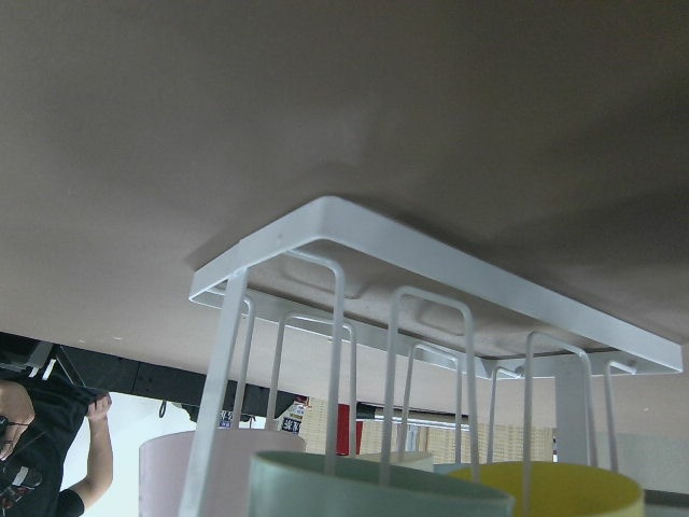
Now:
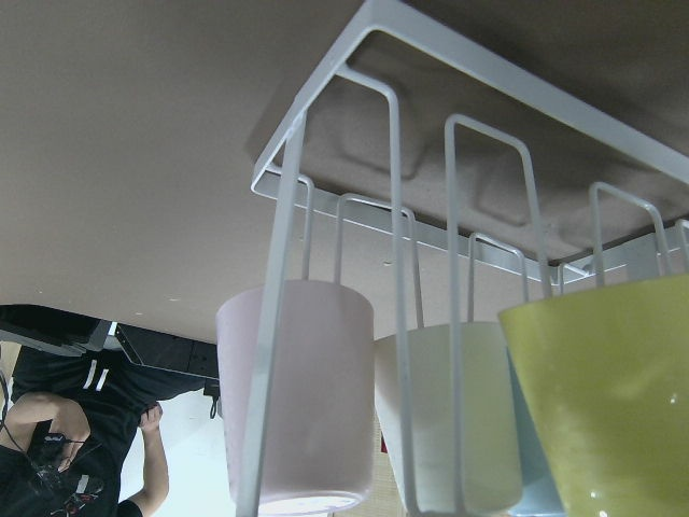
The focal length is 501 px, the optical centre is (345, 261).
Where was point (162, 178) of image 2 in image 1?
[101, 269]
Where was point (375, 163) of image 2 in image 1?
[319, 286]
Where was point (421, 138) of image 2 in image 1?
[363, 278]
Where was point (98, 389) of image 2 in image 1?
[45, 378]
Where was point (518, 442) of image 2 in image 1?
out of view
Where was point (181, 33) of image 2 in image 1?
[115, 191]
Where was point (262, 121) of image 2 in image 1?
[203, 249]
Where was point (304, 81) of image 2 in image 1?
[244, 233]
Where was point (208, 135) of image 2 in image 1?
[147, 251]
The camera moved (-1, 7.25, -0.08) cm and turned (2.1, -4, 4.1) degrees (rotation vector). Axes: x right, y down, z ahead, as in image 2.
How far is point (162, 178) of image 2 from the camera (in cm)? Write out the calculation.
Same point in image 1: (101, 269)
Lens distortion: small
Corrected for the turn = (101, 269) rotated by (-2.1, 4, -4.1) degrees = (144, 303)
Shift in y = 303 - 178 = 125 px
Pixels from centre = 303 - 261 = 42 px
Depth = (focal length * move down - pixels from centre * move ahead) / shift = (501 * 7.25 - 42 * (-0.08)) / 125 = (3632.25 - (-3.36)) / 125 = 3635.61 / 125 = 29.1 cm
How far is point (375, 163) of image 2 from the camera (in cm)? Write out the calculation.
Same point in image 1: (319, 286)
Lens distortion: small
Corrected for the turn = (319, 286) rotated by (-2.1, 4, -4.1) degrees = (356, 305)
Shift in y = 305 - 163 = 142 px
Pixels from centre = 305 - 261 = 44 px
Depth = (focal length * move down - pixels from centre * move ahead) / shift = (501 * 7.25 - 44 * (-0.08)) / 142 = (3632.25 - (-3.52)) / 142 = 3635.77 / 142 = 25.6 cm
